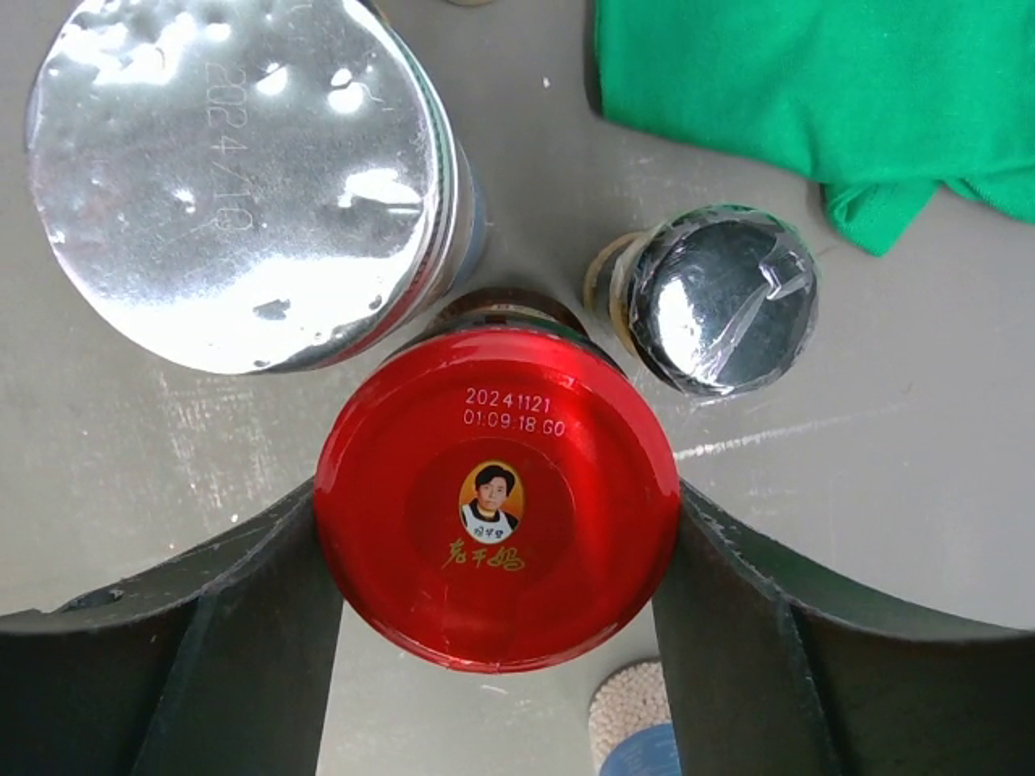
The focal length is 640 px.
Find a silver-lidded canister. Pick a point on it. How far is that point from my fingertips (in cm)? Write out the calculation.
Where the fingertips would meet: pixel (501, 479), depth ≈ 14.9 cm
Silver-lidded canister: pixel (709, 295), depth ≈ 13.1 cm
Forward = object depth - fingertip depth = 13.1 - 14.9 = -1.8 cm
Right of the fingertips ≈ 4.3 cm
Down from the fingertips ≈ -4.1 cm
Distance = √(forward² + right² + down²) = √((-1.8)² + 4.3² + (-4.1)²) = 6.2 cm
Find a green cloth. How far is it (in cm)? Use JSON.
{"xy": [885, 101], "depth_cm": 20.3}
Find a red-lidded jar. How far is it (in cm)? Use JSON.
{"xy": [497, 477], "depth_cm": 10.5}
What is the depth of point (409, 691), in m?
0.07
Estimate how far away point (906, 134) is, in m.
0.20
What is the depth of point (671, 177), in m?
0.23
